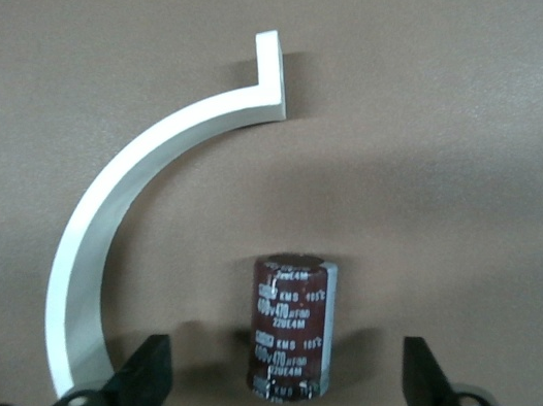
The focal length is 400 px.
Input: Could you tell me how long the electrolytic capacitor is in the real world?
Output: 0.051 m
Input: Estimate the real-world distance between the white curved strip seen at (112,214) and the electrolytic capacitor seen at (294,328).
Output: 0.077 m
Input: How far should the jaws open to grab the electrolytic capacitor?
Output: 0.029 m
